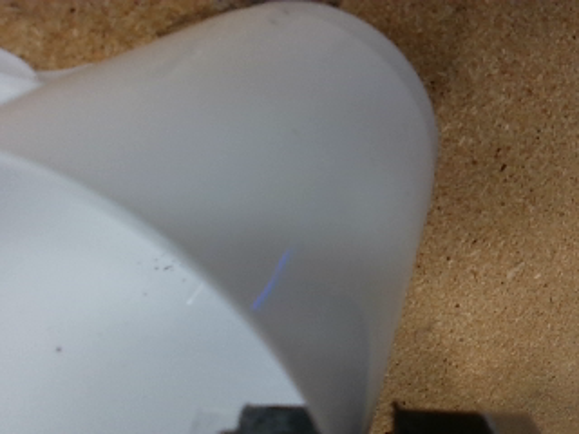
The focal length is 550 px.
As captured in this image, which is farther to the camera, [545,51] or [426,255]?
[426,255]

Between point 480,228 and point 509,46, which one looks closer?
point 509,46

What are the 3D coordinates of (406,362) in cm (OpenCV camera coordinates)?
(4.7, 6.4, 24.4)

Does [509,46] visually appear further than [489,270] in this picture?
No

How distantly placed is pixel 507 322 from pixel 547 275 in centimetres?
2.8

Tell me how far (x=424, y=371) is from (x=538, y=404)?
0.11 metres

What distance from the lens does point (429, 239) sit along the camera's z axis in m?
0.20

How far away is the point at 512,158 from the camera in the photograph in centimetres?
19.7

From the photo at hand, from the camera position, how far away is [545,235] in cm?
23.1

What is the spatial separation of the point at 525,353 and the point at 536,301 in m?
0.04

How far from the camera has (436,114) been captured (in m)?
0.17

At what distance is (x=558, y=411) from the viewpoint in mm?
337

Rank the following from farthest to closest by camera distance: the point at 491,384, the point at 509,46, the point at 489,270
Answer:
the point at 491,384 > the point at 489,270 > the point at 509,46

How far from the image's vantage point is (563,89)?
0.19 m

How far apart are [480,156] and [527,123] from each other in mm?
19

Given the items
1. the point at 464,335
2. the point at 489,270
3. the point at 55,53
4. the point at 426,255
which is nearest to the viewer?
the point at 55,53

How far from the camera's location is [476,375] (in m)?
0.27

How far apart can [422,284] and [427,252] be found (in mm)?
17

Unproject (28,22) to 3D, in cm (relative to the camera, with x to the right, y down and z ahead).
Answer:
(-5.7, -4.1, 11.7)

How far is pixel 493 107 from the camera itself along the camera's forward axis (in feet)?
0.59

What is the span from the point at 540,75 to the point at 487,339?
0.13 m

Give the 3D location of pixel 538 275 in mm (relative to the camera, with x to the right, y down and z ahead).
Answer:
(105, 26, 245)

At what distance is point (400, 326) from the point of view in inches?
8.96
